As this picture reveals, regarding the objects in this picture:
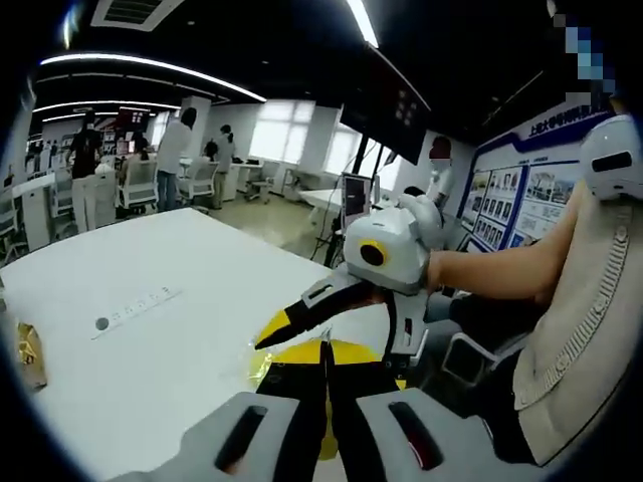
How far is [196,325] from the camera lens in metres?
0.377

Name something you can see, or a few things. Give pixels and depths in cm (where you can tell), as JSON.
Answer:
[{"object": "monitor", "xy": [357, 196], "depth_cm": 95.1}, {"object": "wide white table", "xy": [151, 331]}, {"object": "air vent", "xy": [121, 12]}, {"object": "power strip", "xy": [131, 309]}]

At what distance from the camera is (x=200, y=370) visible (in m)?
0.285

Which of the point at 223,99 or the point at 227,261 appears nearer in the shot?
the point at 227,261

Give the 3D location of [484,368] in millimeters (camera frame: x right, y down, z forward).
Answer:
(772, 616, 673)

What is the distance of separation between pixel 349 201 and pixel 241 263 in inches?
19.59

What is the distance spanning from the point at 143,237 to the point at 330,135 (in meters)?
4.744

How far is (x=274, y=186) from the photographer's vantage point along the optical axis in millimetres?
4991

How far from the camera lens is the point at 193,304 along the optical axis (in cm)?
43.0

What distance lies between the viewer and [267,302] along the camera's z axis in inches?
20.93

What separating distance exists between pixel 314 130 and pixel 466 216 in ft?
12.680

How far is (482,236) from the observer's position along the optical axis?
2.431 metres

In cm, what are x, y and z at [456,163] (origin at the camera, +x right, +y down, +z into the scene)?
(277.3, -165.5, 367.3)

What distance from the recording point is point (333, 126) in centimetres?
450.4

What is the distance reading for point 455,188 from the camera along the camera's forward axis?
3783mm

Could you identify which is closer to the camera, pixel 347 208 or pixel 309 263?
pixel 309 263

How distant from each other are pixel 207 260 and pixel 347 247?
0.595 m

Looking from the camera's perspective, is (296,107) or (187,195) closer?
(187,195)
